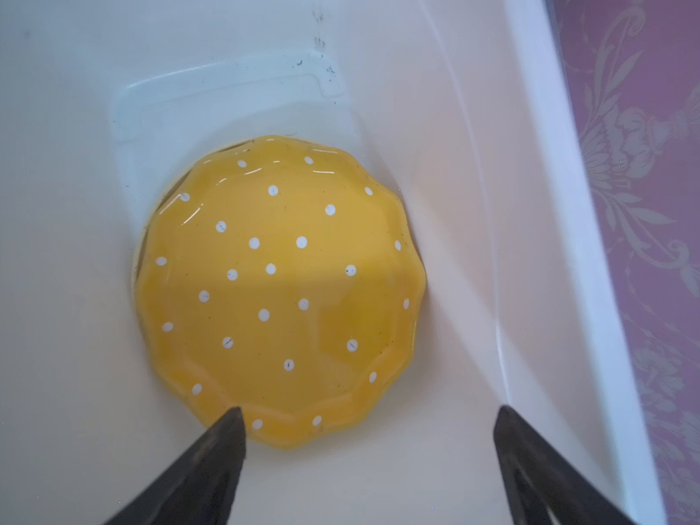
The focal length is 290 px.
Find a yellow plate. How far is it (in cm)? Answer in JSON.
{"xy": [279, 270], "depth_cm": 21.0}
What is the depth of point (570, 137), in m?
0.09
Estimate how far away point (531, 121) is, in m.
0.09
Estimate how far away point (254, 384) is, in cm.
20.5
